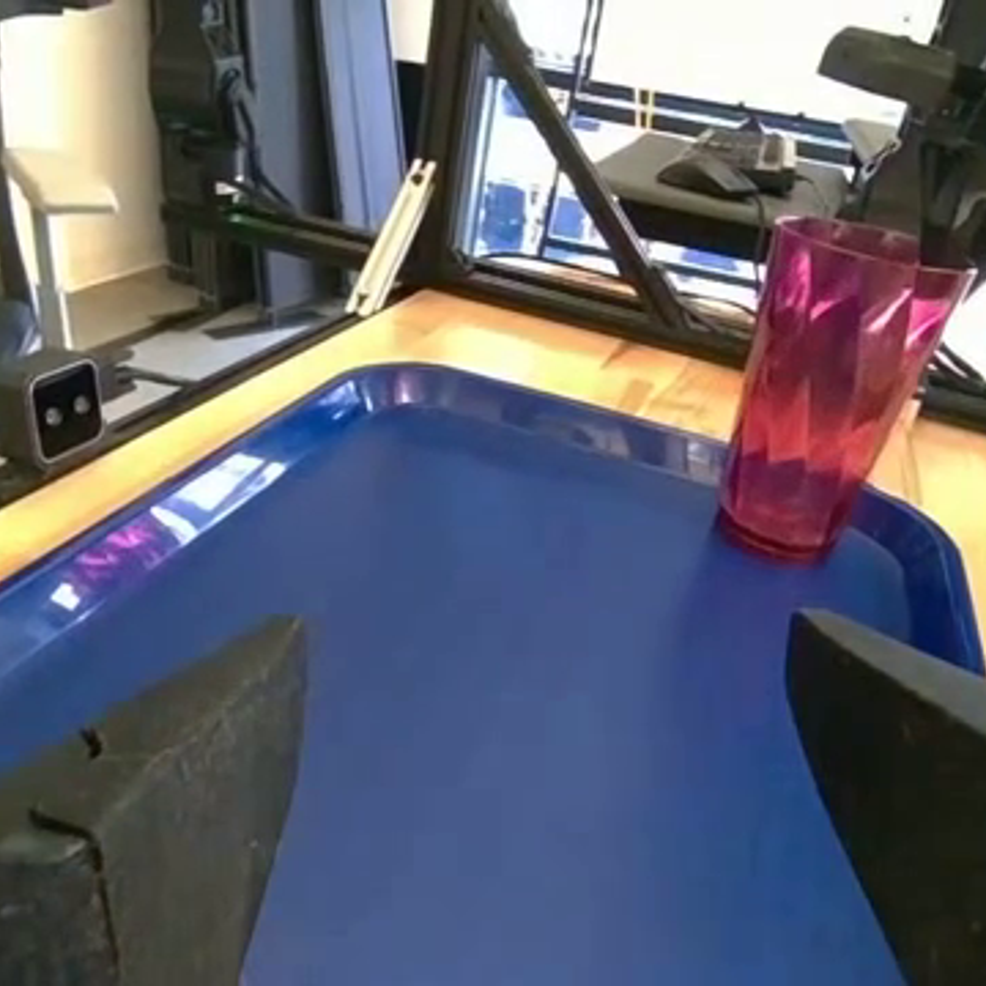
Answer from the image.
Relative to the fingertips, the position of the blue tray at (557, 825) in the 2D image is lower.
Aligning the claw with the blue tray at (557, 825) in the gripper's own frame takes 2 cm right and 15 cm down.
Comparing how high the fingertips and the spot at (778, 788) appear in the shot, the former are higher.
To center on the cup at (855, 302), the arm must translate right.
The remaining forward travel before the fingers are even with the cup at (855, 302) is 30 cm.
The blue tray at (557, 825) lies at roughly 30 cm from the camera.
